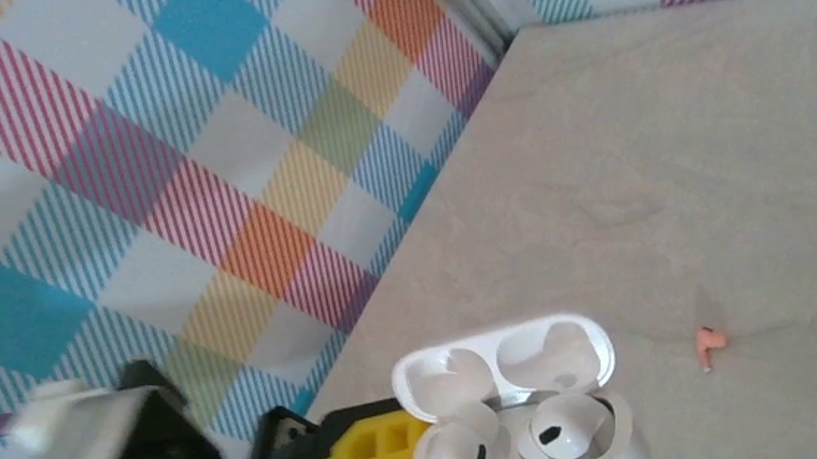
Operator: Test: the white earbud at column 567, row 421 width greater than 3.5 centimetres? Answer yes or no.
Robot: no
Operator: Identify whichever of the tiny pinkish-orange earbud at column 708, row 337 and the white earbud at column 567, row 421 lies farther from the camera.
Robot: the tiny pinkish-orange earbud
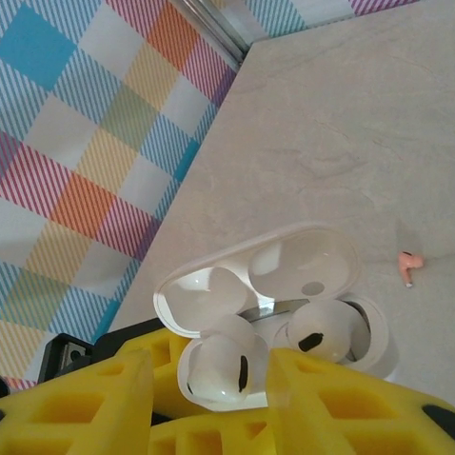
Operator: Identify whichever of the tiny pinkish-orange earbud at column 408, row 260 and the white earbud at column 220, row 368 lies farther from the camera.
Robot: the tiny pinkish-orange earbud
